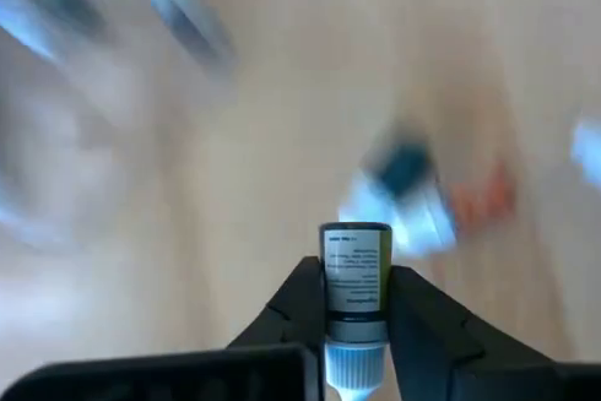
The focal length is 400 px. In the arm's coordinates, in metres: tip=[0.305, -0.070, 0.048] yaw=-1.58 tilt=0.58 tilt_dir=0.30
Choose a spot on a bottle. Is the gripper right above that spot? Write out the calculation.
Bottle: pixel (356, 281)
Going straight down, the gripper lands at: (382, 283)
Error right in the picture ≈ 0.000 m
Error up in the picture ≈ -0.001 m
Picture right, in the arm's axes = (cos(yaw), sin(yaw)) = (cos(-1.58), sin(-1.58)) = (-0.009, -1.000)
Picture up, in the arm's axes = (-sin(yaw), cos(yaw)) = (1.000, -0.009)
Move = error right × picture right + error up × picture up = 0.000 × (-0.009, -1.000) + (-0.001) × (1.000, -0.009) = (-0.001, 0.000) m
Goal = tip + move = (0.305, -0.070) + (-0.001, 0.000) = (0.304, -0.070) m
Length of the move = √((-0.001)² + 0.000²) = 0.001 m
Lined up (within 0.02 m)? 0.001 < 0.02, so yes
